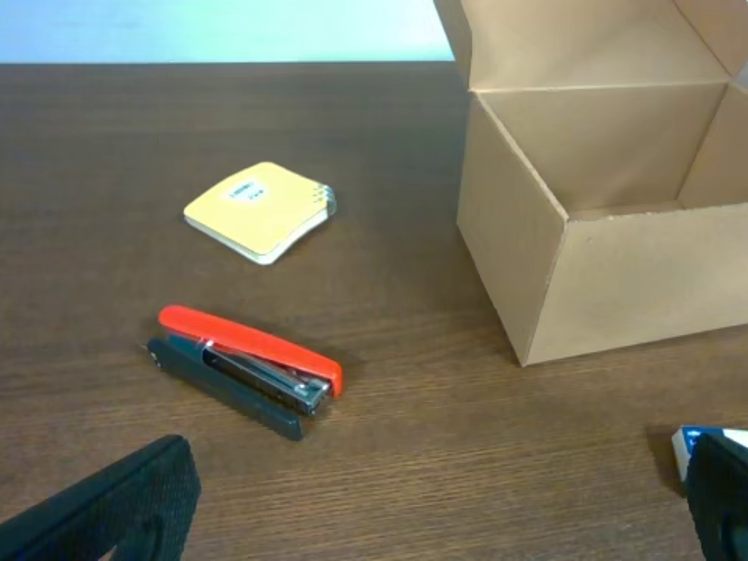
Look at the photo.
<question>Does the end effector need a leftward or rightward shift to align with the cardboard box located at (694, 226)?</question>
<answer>right</answer>
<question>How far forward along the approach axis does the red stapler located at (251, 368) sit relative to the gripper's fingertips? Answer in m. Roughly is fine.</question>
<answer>about 0.13 m</answer>
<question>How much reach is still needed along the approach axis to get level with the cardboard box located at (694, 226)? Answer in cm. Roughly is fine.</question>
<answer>about 15 cm</answer>
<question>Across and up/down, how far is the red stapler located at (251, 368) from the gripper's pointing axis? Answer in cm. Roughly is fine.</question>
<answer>left 10 cm; down 8 cm</answer>
